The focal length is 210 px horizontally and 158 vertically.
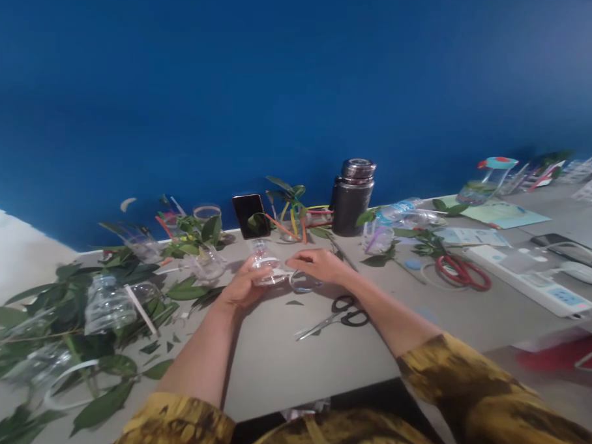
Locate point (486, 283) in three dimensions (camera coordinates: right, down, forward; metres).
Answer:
(0.401, 0.172, 0.454)

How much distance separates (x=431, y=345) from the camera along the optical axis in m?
0.287

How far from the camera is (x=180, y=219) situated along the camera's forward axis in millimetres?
429

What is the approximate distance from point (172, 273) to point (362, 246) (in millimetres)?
482

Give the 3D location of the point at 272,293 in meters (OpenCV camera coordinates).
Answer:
(-0.050, 0.200, 0.427)

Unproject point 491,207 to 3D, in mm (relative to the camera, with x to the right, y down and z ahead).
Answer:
(630, -60, 702)

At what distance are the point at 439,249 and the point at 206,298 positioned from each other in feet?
1.866

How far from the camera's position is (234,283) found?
36.2 cm

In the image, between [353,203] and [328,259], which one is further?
[353,203]

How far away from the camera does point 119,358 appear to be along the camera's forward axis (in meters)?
0.324

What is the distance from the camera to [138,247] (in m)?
0.532

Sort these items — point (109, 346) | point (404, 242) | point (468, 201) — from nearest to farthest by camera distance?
point (109, 346)
point (404, 242)
point (468, 201)

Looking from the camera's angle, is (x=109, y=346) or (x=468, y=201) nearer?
(x=109, y=346)

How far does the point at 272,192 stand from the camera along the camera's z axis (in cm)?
50.8

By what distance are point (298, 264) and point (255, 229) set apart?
0.687 ft

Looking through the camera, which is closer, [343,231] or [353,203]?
[353,203]

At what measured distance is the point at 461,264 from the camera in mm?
485

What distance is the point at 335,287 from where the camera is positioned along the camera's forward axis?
435 millimetres

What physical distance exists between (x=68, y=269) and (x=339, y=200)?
2.300 feet

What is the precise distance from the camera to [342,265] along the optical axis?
1.242 feet

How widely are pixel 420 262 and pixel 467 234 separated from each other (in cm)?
22.2

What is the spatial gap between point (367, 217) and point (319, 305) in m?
0.271

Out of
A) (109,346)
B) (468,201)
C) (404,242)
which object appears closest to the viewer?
(109,346)
